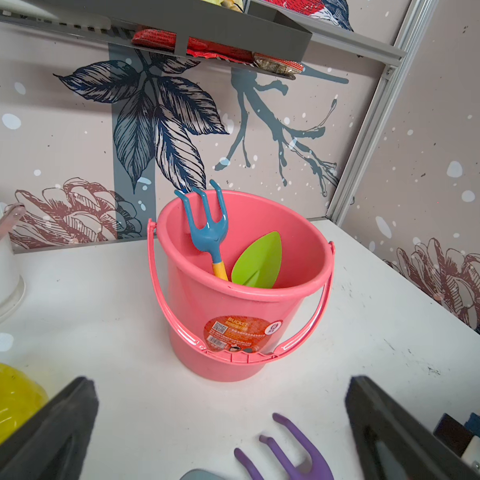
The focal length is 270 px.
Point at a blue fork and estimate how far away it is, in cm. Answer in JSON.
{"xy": [207, 237], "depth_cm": 37.7}
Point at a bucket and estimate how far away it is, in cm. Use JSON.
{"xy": [210, 305], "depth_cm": 26.6}
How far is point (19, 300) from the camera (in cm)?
38.9
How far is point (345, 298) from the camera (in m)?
0.544
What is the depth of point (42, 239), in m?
0.533
